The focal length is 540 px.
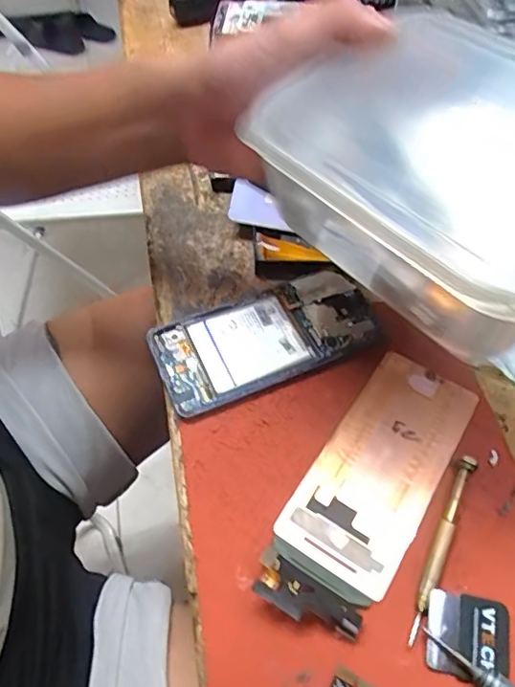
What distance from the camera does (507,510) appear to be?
322mm

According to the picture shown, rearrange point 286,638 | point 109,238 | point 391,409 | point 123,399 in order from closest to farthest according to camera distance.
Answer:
point 286,638 → point 391,409 → point 123,399 → point 109,238

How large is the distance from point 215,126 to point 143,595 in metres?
0.42

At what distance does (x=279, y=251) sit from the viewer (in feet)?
1.40

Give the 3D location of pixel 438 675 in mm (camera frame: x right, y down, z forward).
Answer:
(92, 169, 275)

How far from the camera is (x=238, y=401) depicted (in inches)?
14.05

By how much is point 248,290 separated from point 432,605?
0.808 ft

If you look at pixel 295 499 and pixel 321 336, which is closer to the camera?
pixel 295 499

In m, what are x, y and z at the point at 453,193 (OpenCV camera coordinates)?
(0.128, -0.098, 0.353)

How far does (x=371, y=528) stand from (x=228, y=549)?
0.08 meters

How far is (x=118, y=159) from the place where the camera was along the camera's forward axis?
344 mm

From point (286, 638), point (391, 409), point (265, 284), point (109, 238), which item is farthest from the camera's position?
point (109, 238)

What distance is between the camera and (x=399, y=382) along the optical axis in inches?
14.69

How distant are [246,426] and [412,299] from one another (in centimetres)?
14.6

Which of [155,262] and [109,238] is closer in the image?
[155,262]

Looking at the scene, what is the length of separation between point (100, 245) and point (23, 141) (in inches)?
41.18

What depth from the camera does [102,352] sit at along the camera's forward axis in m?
0.53

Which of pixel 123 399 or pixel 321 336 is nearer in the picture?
pixel 321 336

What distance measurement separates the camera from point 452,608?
11.31 inches

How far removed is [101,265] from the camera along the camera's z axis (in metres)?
1.37

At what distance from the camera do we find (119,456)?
540 mm

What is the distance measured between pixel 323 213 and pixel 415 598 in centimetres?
21.3

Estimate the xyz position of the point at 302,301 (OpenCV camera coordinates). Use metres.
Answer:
(0.034, -0.031, 0.401)
